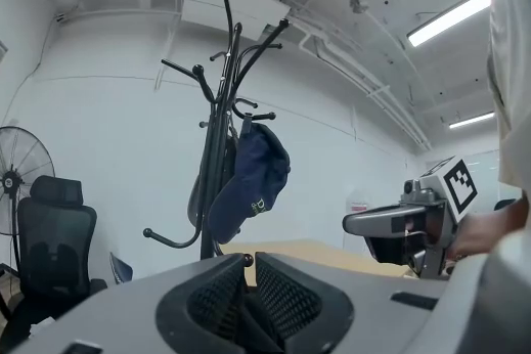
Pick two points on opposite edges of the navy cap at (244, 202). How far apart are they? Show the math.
True size ≈ 25.9 cm
Edges: (229, 241), (273, 134)
Apparent size = √((273 − 229)² + (241 − 134)²) = 116 px
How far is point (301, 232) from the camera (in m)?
1.429
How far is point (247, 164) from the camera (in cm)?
31.3
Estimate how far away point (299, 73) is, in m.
1.708
